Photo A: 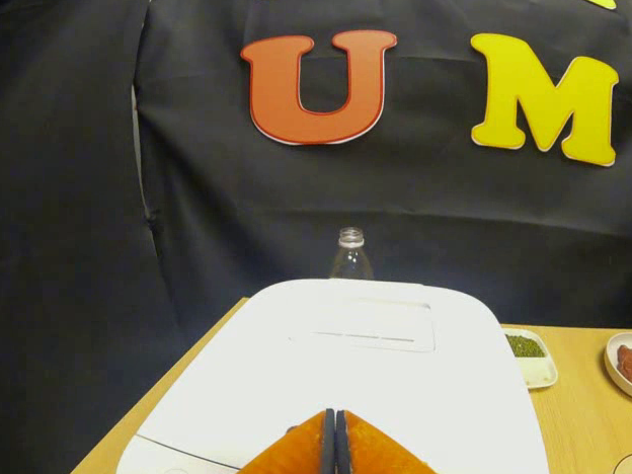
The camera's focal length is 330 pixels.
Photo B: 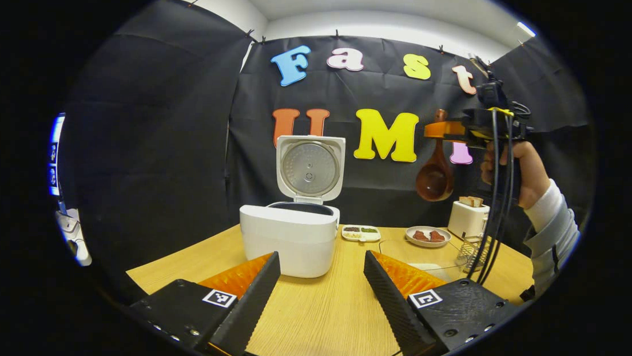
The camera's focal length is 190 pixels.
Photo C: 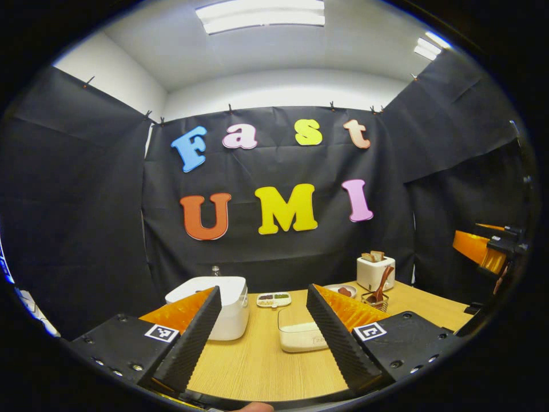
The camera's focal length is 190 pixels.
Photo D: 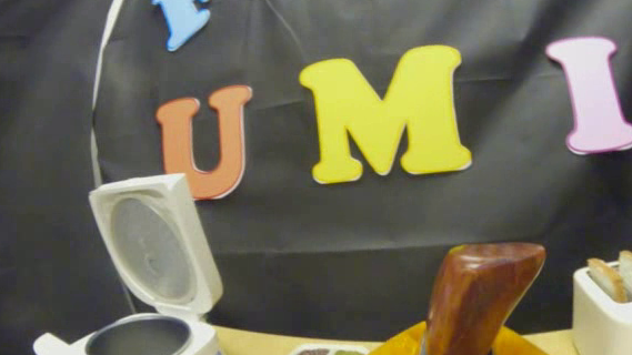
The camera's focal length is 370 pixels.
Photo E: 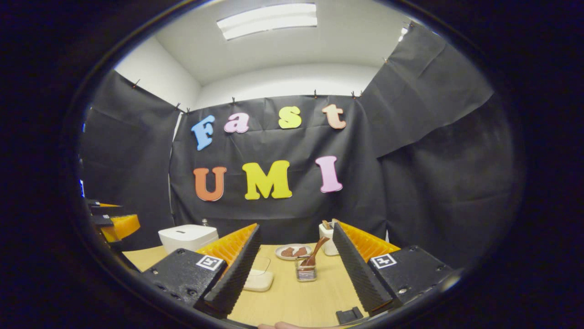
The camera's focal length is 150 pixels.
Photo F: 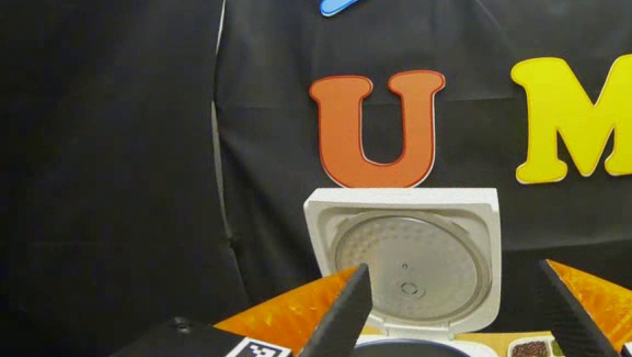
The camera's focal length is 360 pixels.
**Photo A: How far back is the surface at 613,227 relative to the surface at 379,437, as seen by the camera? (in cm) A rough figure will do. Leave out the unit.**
38

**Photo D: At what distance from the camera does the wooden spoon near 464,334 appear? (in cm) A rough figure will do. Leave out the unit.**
9

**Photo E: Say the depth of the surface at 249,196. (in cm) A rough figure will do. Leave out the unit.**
104

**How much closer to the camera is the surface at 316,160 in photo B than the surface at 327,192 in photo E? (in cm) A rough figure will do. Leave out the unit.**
45

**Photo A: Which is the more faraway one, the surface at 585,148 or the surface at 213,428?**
surface at 585,148

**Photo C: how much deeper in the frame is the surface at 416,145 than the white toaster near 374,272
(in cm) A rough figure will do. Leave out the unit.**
25

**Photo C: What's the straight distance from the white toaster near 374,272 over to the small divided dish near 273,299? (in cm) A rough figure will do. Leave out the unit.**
48

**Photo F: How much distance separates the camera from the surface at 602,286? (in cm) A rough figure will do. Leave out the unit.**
9

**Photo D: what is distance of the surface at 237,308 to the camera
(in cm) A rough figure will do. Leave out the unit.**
90

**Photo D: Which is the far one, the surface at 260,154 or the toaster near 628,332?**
surface at 260,154

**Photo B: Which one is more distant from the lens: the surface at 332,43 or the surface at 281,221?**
surface at 332,43

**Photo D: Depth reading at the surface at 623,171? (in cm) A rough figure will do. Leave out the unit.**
55

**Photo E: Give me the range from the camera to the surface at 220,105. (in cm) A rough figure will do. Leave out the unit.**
123

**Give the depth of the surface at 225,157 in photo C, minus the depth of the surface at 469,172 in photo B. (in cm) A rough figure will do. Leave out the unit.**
32

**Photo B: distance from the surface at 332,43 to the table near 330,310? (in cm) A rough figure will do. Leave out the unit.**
144

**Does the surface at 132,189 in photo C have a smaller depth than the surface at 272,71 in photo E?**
Yes.

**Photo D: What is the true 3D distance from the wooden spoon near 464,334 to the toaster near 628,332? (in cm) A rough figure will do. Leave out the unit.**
37

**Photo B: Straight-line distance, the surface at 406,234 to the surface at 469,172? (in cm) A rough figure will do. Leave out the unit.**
60

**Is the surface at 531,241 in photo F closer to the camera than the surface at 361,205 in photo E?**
Yes.

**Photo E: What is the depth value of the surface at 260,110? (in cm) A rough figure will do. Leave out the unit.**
123

